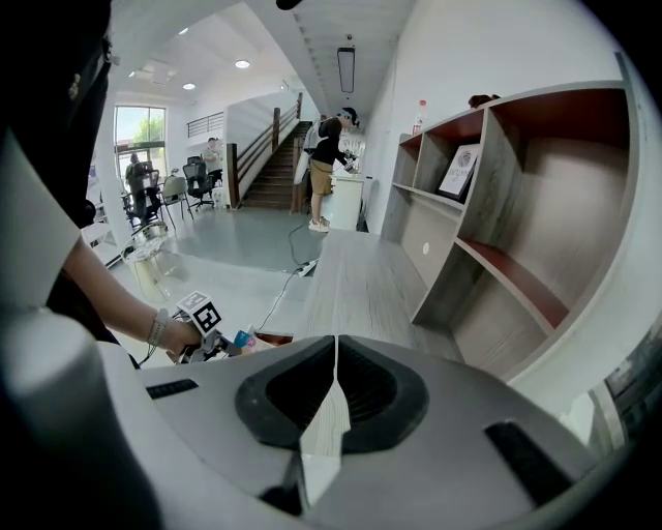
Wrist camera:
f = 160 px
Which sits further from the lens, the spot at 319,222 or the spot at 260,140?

The spot at 260,140.

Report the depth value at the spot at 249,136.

About 2.6 m from the camera.

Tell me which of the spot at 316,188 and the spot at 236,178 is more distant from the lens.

The spot at 236,178 lies farther out.

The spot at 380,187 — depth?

I'd say 1.7 m.

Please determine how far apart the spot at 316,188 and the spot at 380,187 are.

Around 0.8 m, point to point.

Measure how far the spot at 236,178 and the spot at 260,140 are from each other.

roughly 1.3 m

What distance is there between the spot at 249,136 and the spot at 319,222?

2.8 m or so.

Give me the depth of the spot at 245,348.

Close to 0.4 m.

